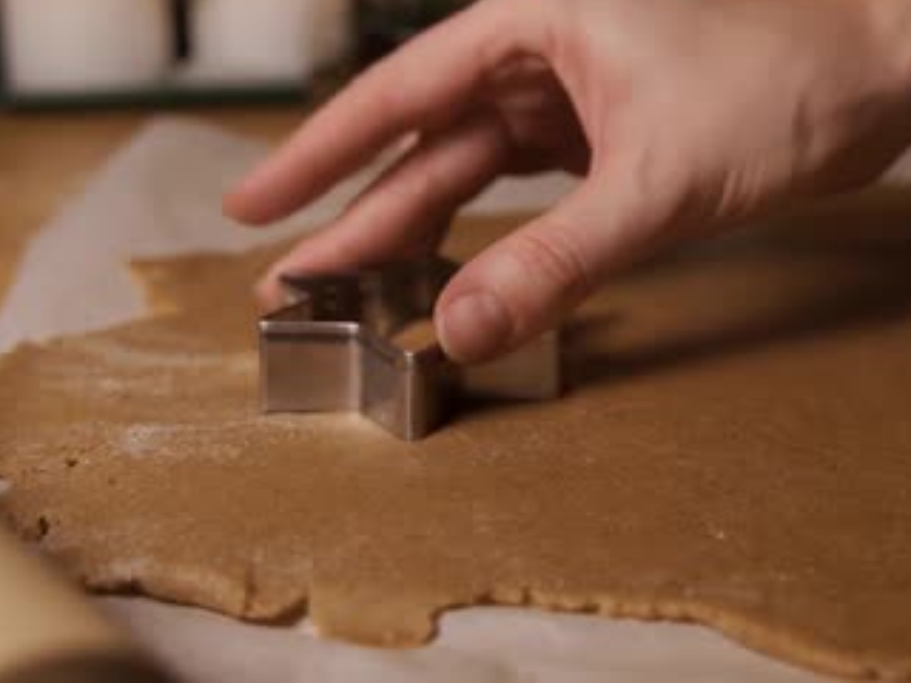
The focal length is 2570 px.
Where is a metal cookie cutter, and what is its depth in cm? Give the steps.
Location: (380, 354)
Edges: (260, 334), (562, 379)
Span in the image = sqrt((562 - 260)**2 + (379 - 334)**2) = 305 px
Actual span ~ 6.9 cm
Distance = focal length * actual span / span in the image = 2570 * 6.9 / 305 = 58.1 cm
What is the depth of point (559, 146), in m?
0.68
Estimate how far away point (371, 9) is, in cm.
93.2
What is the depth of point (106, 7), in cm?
87.1
